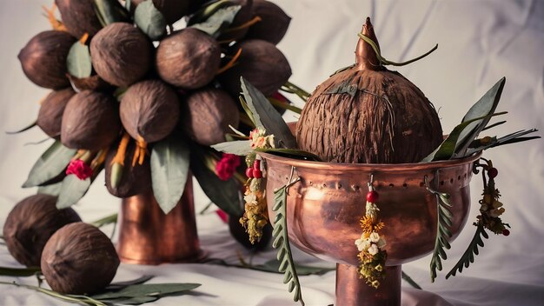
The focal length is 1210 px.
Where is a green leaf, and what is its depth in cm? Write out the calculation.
Position in the image: (147, 290)
Edge pixels: (90, 296), (200, 284)
Size in pixels = sqrt((200 - 90)**2 + (296 - 284)**2) = 111 px
Actual size ~ 12.0 cm
Depth = focal length * actual size / size in pixels = 1210 * 12.0 / 111 = 130.8 cm
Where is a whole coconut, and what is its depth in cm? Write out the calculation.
Position in the image: (369, 116)
Edge pixels: (303, 110), (439, 121)
Size in pixels = sqrt((439 - 303)**2 + (121 - 110)**2) = 136 px
Actual size ~ 12.7 cm
Depth = focal length * actual size / size in pixels = 1210 * 12.7 / 136 = 113.0 cm
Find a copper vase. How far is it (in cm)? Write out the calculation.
Position in the image: (158, 230)
Edge pixels: (119, 233), (195, 228)
Size in pixels = sqrt((195 - 119)**2 + (233 - 228)**2) = 76 px
Actual size ~ 9.2 cm
Depth = focal length * actual size / size in pixels = 1210 * 9.2 / 76 = 146.5 cm
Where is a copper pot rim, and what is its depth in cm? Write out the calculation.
Position in the image: (370, 166)
Edge pixels: (257, 152), (476, 159)
Size in pixels = sqrt((476 - 257)**2 + (159 - 152)**2) = 219 px
Actual size ~ 19.6 cm
Depth = focal length * actual size / size in pixels = 1210 * 19.6 / 219 = 108.3 cm
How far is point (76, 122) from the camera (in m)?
1.343
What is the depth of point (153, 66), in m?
1.373
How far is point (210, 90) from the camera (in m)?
1.368
